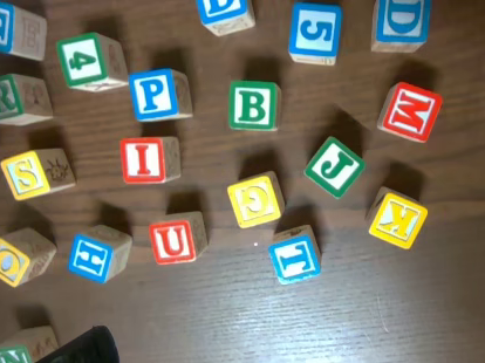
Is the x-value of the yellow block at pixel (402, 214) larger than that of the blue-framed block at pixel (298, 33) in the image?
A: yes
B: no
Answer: A
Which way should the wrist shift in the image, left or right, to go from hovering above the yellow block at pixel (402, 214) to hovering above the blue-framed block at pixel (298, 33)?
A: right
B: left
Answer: B
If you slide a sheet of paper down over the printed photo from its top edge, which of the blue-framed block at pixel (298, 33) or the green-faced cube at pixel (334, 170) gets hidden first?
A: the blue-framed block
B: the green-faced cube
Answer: A
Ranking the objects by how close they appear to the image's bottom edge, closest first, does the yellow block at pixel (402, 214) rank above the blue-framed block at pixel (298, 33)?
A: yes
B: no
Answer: A
